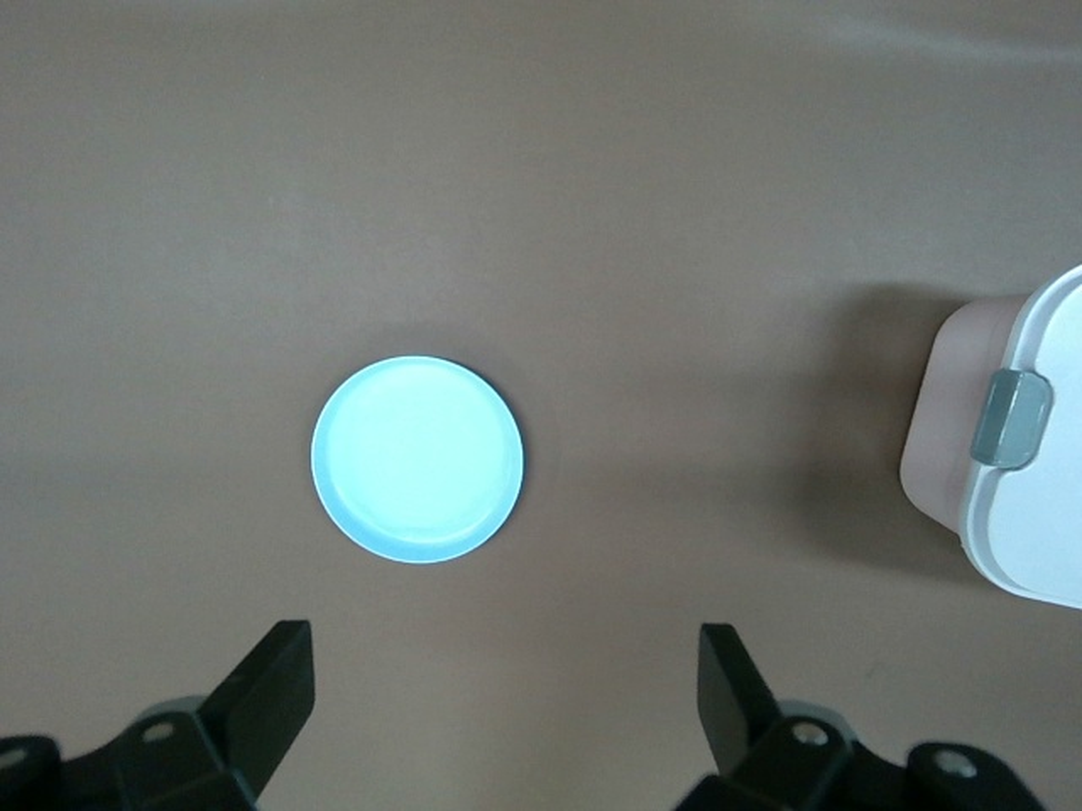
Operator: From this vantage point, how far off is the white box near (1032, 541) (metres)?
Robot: Maybe 0.444 metres.
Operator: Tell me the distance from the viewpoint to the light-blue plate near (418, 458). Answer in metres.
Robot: Somewhere near 0.590 metres.
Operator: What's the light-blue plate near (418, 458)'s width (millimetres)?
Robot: That'd be about 189 millimetres.
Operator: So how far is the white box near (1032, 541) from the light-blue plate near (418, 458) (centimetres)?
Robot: Around 47.3 centimetres, point to point.
